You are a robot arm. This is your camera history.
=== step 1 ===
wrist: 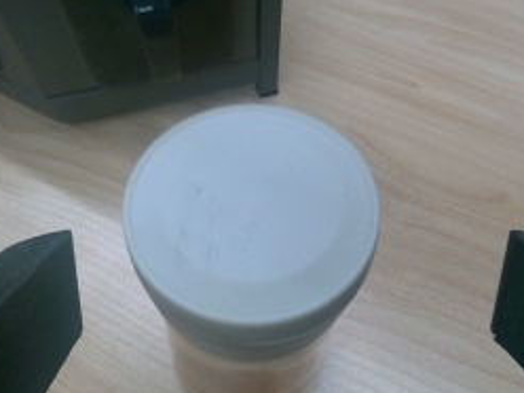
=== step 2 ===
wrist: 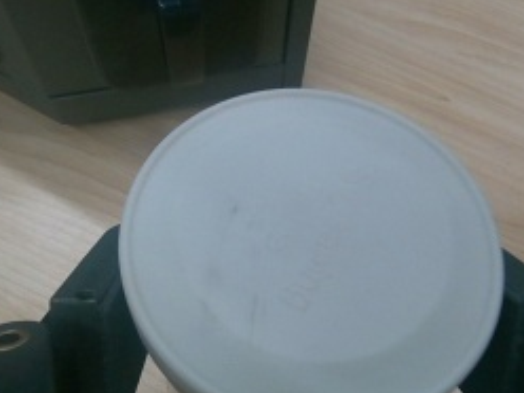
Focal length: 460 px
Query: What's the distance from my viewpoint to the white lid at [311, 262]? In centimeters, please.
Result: 6.5 cm.
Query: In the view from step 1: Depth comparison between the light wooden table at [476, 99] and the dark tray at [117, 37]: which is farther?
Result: The light wooden table.
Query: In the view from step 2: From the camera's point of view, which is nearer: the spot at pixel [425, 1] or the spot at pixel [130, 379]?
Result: The spot at pixel [130, 379].
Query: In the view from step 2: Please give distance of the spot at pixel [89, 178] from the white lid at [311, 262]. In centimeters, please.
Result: 18.7 cm.
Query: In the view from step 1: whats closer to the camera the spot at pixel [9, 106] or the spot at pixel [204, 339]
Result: The spot at pixel [204, 339].
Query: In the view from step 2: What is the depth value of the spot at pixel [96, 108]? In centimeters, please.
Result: 23.2 cm.
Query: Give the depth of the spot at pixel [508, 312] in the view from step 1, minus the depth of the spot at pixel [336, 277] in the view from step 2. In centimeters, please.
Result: 2.7 cm.
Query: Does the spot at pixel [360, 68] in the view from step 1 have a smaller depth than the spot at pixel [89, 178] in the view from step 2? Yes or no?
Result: No.
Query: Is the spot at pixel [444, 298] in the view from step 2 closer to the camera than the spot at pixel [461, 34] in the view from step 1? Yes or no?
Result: Yes.
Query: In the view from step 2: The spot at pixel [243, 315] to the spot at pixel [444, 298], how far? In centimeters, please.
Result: 2.8 cm.
